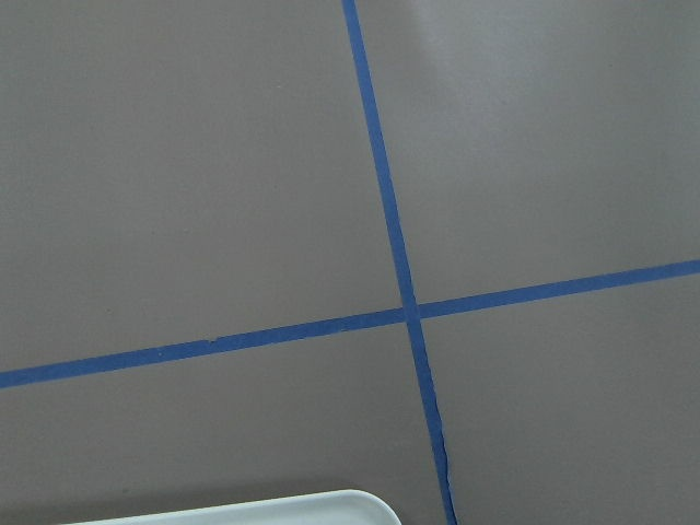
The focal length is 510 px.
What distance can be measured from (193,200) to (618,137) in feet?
1.071

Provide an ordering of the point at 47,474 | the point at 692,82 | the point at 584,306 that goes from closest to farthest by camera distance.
the point at 47,474 < the point at 584,306 < the point at 692,82

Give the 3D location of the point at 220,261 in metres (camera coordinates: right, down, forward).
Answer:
(-0.088, -0.002, 0.345)

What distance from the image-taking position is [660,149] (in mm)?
397

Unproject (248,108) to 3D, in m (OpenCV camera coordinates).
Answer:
(-0.075, -0.116, 0.375)

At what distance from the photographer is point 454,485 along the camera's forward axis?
12.71 inches

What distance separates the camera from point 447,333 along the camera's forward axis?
34.7 cm

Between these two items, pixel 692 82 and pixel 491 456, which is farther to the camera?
pixel 692 82

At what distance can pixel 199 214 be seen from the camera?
0.352 meters

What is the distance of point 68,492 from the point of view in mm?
302

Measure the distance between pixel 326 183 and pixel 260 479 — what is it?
0.202 metres

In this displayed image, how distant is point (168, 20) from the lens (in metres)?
0.388

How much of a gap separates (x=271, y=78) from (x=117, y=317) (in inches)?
8.06

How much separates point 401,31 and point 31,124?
284mm

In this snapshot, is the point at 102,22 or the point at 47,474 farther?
the point at 102,22

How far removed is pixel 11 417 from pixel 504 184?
1.192 ft

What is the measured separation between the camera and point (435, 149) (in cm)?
38.0

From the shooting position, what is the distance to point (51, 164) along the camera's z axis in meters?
0.352

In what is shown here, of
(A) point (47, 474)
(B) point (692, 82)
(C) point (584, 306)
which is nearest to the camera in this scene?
(A) point (47, 474)

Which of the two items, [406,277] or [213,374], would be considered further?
[406,277]

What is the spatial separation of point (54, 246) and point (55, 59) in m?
0.144

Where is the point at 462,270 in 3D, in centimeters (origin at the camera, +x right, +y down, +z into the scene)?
(7.9, 0.4, 35.9)

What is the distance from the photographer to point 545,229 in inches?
14.64
